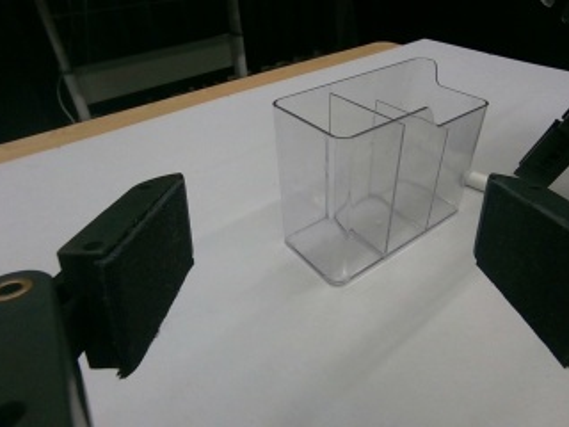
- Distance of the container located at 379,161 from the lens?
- ~201 millimeters.
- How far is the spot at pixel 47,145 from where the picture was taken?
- ~459 millimeters.
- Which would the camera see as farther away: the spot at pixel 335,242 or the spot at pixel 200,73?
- The spot at pixel 200,73.
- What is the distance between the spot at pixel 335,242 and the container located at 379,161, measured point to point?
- ~53 millimeters.
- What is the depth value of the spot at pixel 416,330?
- ~209 millimeters.
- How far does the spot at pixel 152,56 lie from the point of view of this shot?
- ~1540 millimeters.
